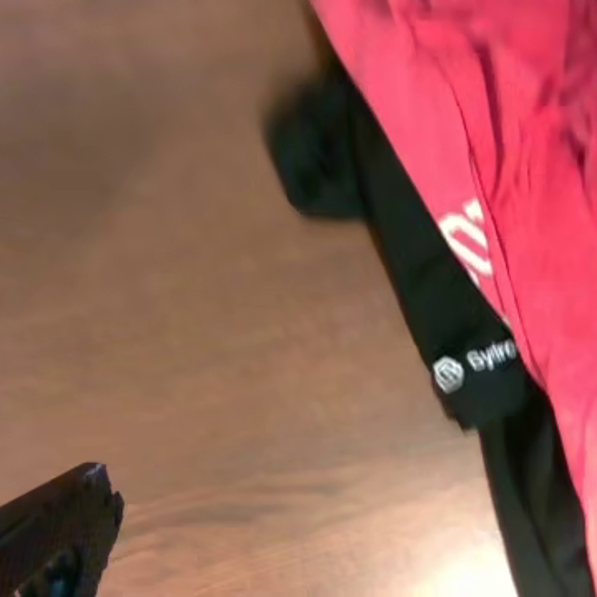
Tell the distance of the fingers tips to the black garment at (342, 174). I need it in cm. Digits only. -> 25.0
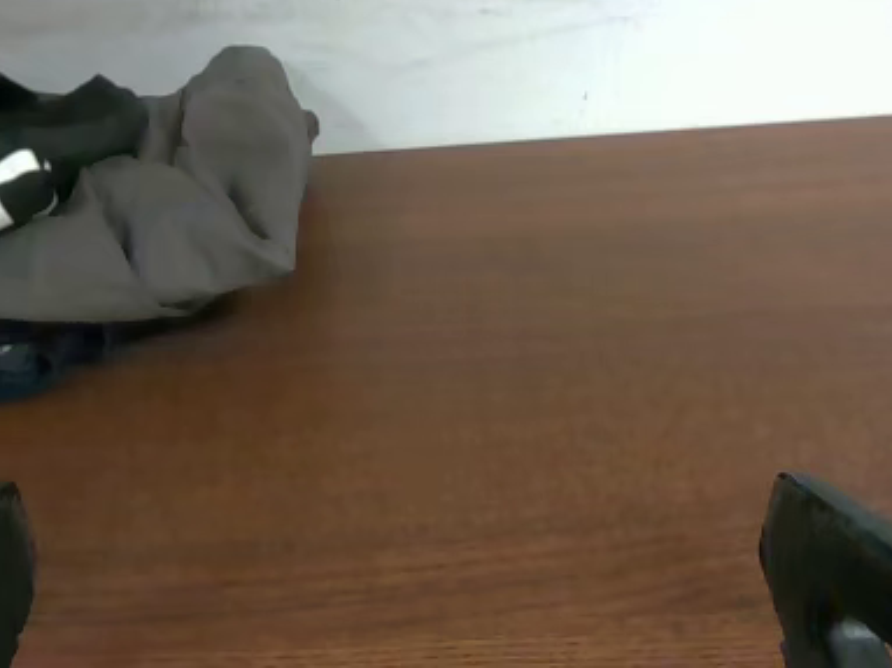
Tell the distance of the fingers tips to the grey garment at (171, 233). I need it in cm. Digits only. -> 31.5
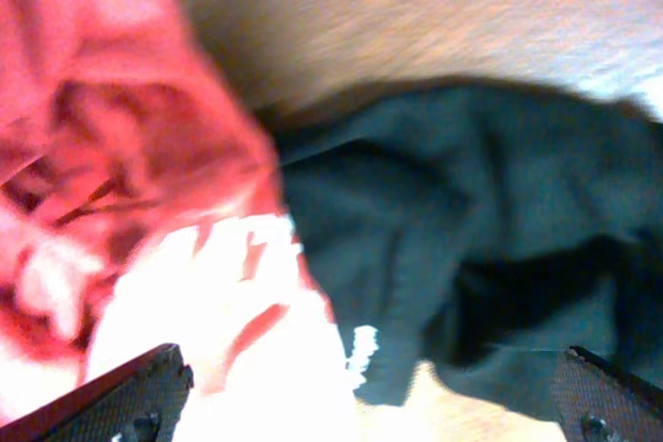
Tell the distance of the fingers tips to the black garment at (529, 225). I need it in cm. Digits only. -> 12.4
